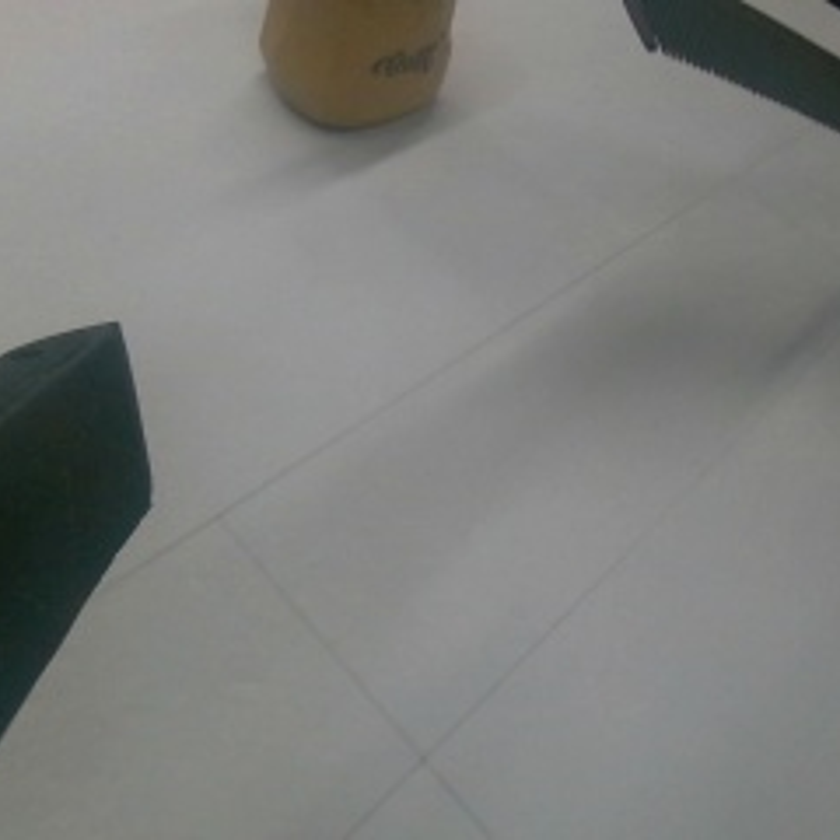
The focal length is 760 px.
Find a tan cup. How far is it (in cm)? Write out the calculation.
Position in the image: (355, 54)
Endpoints: (267, 64), (446, 64)
Apparent span = 446 - 267 = 179 px
Actual span ≈ 7.9 cm
Depth = focal length * actual span / apparent span = 760 * 7.9 / 179 = 33.5 cm
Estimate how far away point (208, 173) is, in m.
0.31
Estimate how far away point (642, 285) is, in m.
0.33
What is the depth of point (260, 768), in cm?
19.3
